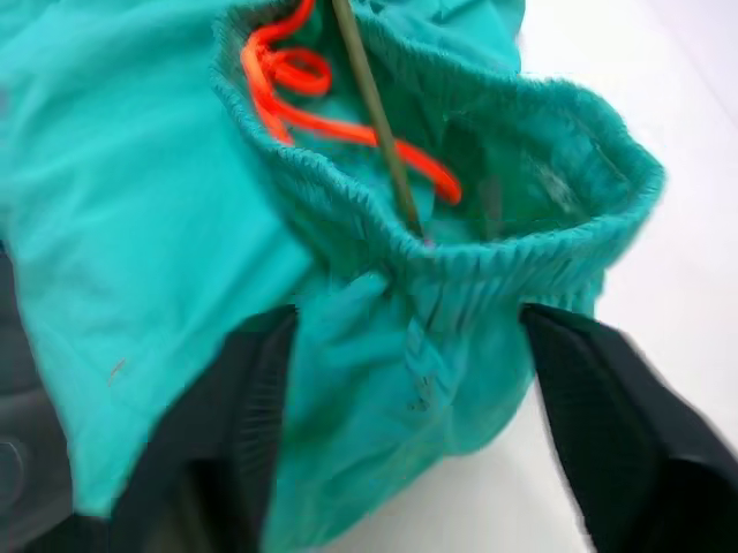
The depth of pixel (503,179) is 0.141 metres.
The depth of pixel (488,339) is 0.109 metres.
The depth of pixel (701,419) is 0.063 metres.
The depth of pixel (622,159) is 0.111 metres.
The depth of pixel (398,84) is 0.151 metres.
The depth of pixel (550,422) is 0.088 metres.
